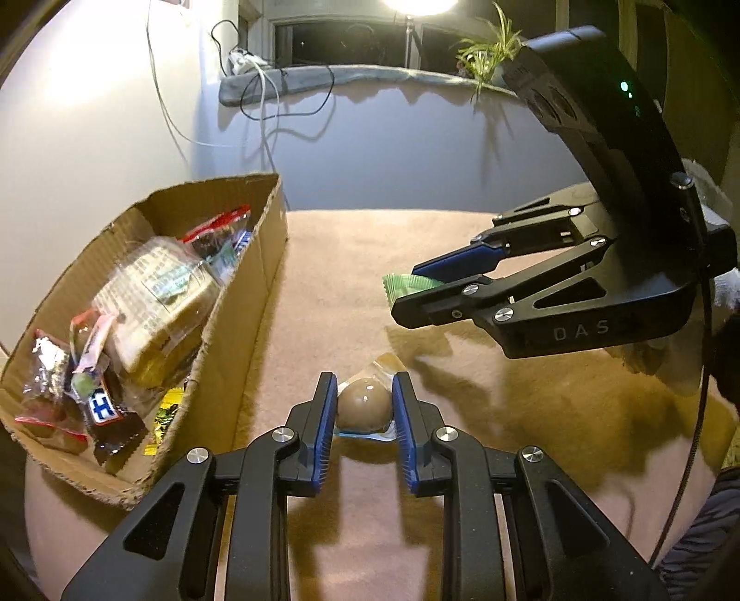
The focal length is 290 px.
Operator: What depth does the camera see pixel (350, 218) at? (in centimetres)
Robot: I'd estimate 28.7 centimetres.
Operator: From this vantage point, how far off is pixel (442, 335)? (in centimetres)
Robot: 18.2 centimetres or so.
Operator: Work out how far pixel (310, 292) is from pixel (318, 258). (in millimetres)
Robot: Estimated: 42 millimetres.
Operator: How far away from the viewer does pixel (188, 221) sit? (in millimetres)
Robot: Estimated at 246 millimetres.
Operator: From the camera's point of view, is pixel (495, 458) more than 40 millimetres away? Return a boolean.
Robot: true
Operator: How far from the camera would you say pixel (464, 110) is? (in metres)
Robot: It's about 0.548 metres away.
